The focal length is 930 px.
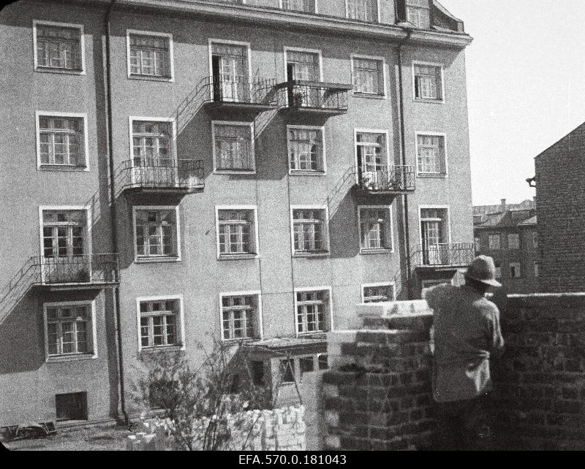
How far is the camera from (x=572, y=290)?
3152 cm

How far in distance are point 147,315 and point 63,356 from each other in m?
3.16

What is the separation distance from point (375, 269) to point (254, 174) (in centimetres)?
637

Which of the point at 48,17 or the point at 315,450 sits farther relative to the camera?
the point at 48,17

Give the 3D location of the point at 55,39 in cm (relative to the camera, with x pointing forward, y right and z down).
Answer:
(2914, -745, -614)

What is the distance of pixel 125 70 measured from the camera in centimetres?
3044

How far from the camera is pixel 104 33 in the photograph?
29.8 metres

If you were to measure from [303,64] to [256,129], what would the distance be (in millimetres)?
3362

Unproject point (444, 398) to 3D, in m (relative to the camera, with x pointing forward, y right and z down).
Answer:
(6.99, 1.15, 1.24)

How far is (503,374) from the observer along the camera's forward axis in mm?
7742

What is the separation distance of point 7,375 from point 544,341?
74.3ft

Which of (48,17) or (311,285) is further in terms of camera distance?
(311,285)

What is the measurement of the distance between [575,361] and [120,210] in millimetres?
23995

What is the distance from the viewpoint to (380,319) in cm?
697

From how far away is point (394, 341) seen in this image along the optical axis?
22.4 feet

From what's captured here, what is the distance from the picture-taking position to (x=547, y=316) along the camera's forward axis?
24.6 ft

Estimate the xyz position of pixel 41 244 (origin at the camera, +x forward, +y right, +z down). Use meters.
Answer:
(28.50, -7.73, 0.30)

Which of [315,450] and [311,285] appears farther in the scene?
[311,285]

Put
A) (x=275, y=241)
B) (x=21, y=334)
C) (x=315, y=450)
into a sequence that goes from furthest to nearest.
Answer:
(x=275, y=241) → (x=21, y=334) → (x=315, y=450)

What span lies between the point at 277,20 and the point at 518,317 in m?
27.2

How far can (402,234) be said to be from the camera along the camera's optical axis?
121 feet

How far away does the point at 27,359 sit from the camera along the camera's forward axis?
2778 centimetres

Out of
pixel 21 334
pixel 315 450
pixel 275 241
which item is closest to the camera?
pixel 315 450
